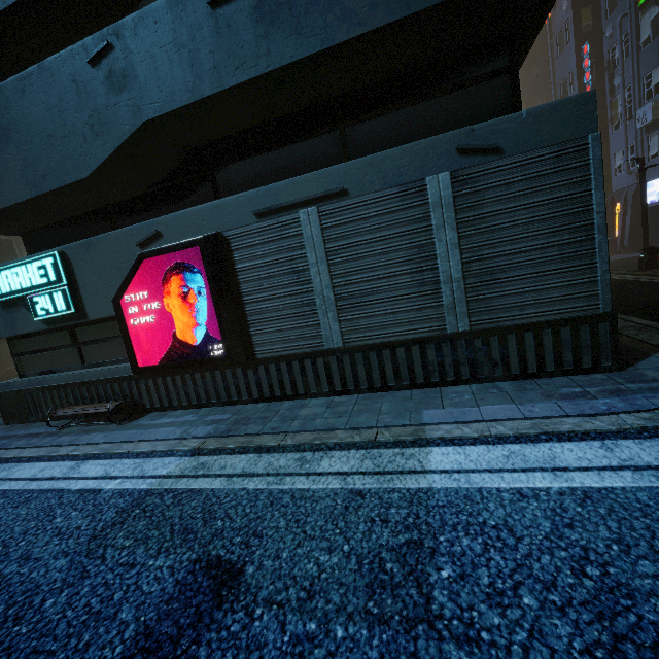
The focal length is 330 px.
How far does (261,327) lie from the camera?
5562mm

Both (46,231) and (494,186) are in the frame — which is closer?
(494,186)

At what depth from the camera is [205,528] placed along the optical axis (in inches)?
115

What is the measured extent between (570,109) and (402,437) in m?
4.44

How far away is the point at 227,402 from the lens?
19.8ft

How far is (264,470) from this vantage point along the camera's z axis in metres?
3.72

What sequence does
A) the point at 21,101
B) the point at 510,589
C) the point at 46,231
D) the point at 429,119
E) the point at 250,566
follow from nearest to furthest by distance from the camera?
the point at 510,589 → the point at 250,566 → the point at 429,119 → the point at 21,101 → the point at 46,231

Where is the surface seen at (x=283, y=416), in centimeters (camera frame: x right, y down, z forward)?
(-70, 133, 503)

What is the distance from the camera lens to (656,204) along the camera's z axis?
1798 centimetres

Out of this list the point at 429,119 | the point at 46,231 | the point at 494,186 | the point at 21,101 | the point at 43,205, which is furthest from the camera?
the point at 46,231

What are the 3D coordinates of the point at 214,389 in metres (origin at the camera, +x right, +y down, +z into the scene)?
(-2.11, 1.11, 6.05)

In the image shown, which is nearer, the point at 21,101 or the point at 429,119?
the point at 429,119

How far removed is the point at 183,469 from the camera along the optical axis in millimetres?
4098

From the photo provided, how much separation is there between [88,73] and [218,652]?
7919 millimetres

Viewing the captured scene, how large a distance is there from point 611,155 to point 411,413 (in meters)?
27.0

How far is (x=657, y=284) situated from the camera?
9.68 metres

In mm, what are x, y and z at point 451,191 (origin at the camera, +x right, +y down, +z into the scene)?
(1645, -1867, 4441)

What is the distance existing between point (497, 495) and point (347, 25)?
19.1ft

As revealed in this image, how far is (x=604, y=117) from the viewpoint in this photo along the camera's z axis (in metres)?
21.1

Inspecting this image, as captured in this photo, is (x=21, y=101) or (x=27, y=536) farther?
(x=21, y=101)

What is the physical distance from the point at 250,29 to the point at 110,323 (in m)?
5.84

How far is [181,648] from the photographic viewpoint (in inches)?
76.5

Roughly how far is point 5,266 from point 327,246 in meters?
6.76
